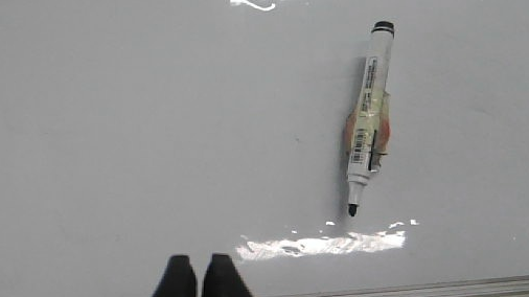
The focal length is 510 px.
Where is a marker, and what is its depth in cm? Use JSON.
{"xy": [367, 130], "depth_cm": 34.0}
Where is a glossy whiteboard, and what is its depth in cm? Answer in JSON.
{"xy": [88, 113], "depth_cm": 36.8}
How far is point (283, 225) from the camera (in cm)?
34.3
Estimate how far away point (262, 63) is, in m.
0.378
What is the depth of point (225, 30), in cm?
38.6
